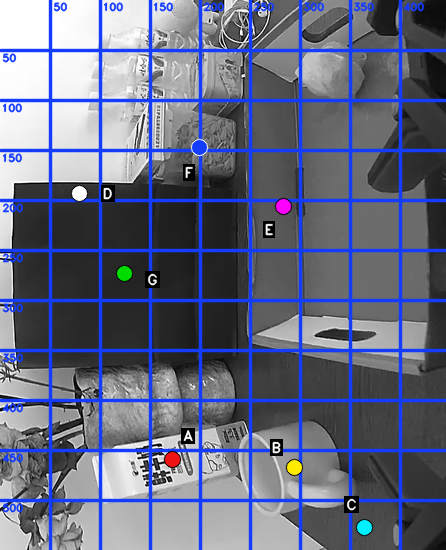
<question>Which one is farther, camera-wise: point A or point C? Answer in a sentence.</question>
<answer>Point A is deeper.</answer>
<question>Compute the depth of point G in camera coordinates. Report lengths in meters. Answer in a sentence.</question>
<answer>I'd estimate 0.549 m.</answer>
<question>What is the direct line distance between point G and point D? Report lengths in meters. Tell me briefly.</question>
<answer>Looks like 0.129 m.</answer>
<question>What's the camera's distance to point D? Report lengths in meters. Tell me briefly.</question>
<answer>0.516 m.</answer>
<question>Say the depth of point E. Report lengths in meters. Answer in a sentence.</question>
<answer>I'd estimate 0.440 m.</answer>
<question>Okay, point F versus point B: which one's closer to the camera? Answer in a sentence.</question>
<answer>Point B sits closer.</answer>
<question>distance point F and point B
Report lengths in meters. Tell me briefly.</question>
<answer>Best guess: 0.453 m.</answer>
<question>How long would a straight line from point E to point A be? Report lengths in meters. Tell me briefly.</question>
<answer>Around 0.363 m.</answer>
